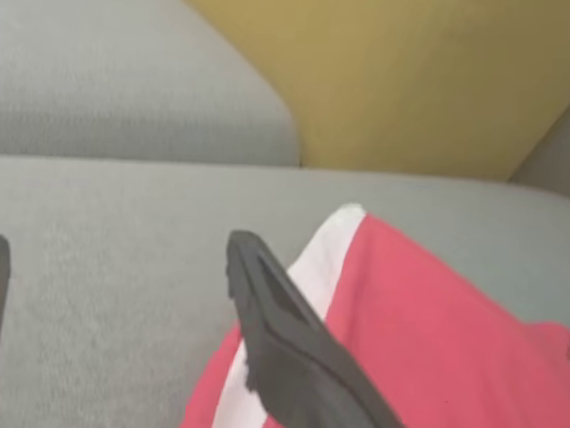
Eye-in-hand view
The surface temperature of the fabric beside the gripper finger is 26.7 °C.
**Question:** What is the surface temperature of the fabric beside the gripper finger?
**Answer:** The surface temperature of the fabric is 26.7 °C.

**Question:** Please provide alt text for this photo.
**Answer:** A dark gripper finger extends over fabric lying on a sofa-like upholstered surface.

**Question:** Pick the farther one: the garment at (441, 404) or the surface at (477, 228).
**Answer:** The surface at (477, 228)

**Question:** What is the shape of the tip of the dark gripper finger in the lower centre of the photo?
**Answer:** The finger narrows towards a blunt, rounded tip.

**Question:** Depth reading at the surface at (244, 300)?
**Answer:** 3.7 inches

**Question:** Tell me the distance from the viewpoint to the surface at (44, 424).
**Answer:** 8.1 inches

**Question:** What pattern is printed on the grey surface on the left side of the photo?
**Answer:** None; the grey surface is plain.

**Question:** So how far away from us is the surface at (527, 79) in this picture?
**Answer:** 28.9 inches

